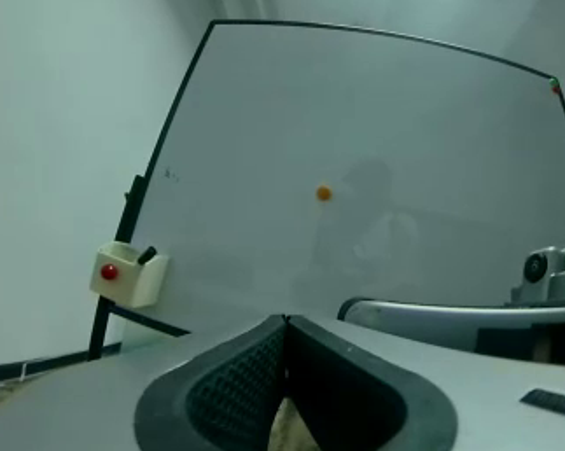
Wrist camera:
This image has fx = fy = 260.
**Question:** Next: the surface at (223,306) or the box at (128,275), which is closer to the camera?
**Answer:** the box at (128,275)

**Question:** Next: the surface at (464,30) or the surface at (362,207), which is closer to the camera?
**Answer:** the surface at (362,207)

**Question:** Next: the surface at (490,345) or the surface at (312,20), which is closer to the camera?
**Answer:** the surface at (490,345)

